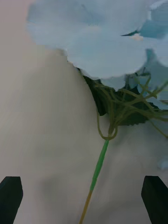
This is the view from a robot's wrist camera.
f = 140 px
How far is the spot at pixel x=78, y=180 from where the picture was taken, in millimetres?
That's 140 millimetres.
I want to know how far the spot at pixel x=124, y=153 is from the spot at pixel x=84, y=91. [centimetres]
Around 8.1 centimetres.
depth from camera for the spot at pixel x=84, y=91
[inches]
The spot at pixel x=84, y=91 sits about 6.2 inches away.
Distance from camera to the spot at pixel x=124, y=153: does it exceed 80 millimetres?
yes
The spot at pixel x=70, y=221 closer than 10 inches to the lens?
yes
